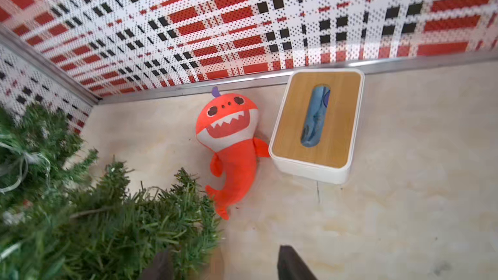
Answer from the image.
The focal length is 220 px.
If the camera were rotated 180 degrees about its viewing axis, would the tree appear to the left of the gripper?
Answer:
no
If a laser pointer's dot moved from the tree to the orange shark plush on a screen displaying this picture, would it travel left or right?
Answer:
right
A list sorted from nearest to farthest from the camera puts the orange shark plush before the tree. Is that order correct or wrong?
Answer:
wrong
